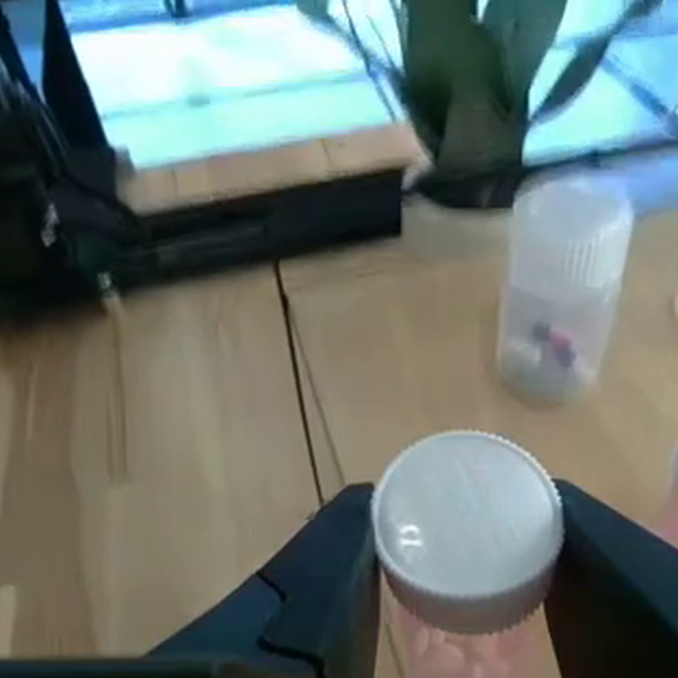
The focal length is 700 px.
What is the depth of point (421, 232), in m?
0.456
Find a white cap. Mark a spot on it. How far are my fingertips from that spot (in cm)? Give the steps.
Where the fingertips would meet: pixel (464, 511), depth ≈ 10.9 cm
White cap: pixel (466, 501), depth ≈ 9.2 cm
Forward = object depth - fingertip depth = 9.2 - 10.9 = -1.7 cm
Right of the fingertips ≈ -0.1 cm
Down from the fingertips ≈ -0.4 cm
Total distance = √(forward² + right² + down²) = √((-1.7)² + (-0.1)² + (-0.4)²) = 1.7 cm
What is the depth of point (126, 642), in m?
0.326
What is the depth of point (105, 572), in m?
0.352
